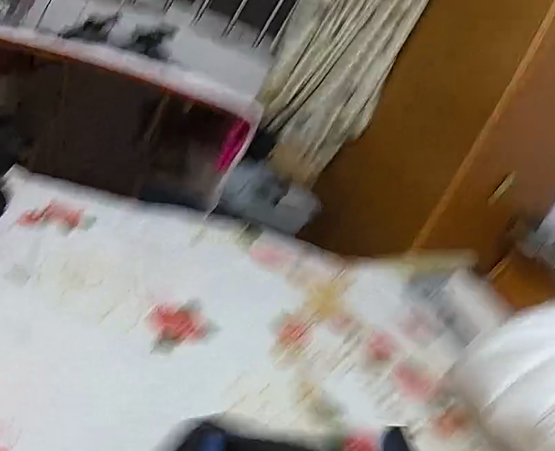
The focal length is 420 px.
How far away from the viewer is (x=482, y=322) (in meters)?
1.067

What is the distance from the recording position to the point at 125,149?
1406mm

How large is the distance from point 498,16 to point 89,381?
161.3cm

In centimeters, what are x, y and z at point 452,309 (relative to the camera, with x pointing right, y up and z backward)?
(51.4, -22.9, -115.3)

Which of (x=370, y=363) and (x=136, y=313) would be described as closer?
(x=136, y=313)

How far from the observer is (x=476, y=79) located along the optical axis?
126.8cm

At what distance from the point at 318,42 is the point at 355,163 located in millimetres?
538

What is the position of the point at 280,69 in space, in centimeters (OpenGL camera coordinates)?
(0.6, 64.6, -166.1)

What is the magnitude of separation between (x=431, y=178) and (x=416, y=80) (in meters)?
0.477

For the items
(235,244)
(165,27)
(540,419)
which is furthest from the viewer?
(165,27)

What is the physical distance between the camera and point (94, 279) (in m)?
0.613

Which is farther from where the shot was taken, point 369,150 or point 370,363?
point 369,150

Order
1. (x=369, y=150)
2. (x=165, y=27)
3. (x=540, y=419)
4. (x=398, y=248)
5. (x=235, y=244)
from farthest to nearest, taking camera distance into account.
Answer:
(x=369, y=150), (x=398, y=248), (x=165, y=27), (x=235, y=244), (x=540, y=419)

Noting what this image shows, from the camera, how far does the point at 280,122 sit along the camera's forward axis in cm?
175.4

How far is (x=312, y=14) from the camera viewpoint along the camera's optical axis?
157.5 centimetres

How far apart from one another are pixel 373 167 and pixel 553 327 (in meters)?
0.986

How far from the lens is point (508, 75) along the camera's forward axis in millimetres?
1156

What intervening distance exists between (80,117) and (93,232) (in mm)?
762

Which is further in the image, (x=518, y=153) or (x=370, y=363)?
(x=518, y=153)

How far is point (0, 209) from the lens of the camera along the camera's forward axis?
63.5 centimetres

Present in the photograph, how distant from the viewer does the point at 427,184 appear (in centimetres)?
134.1

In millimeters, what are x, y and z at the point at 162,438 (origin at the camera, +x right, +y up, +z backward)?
(-128, -223, -402)

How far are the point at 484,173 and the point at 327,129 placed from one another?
28.56 inches
